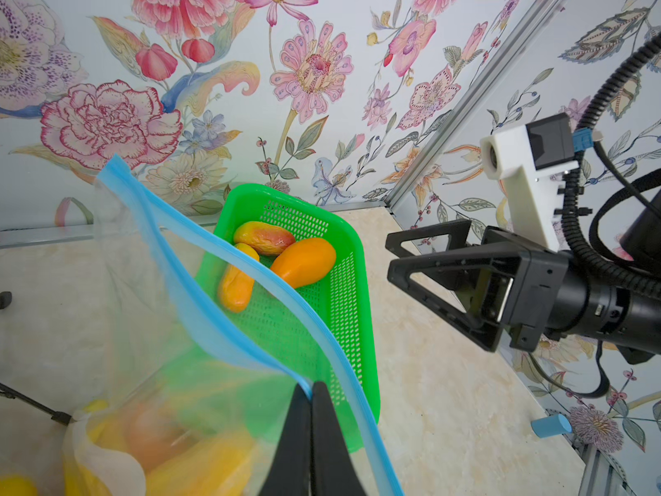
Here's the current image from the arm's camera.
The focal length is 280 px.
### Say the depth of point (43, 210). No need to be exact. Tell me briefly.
Estimated at 15 inches.

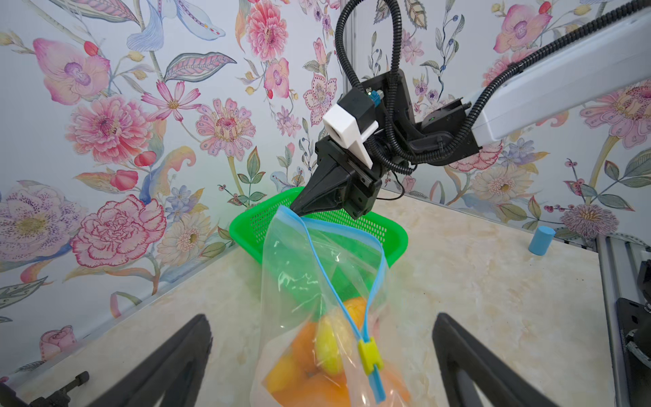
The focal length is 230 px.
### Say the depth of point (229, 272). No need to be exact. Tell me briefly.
Estimated at 22 inches.

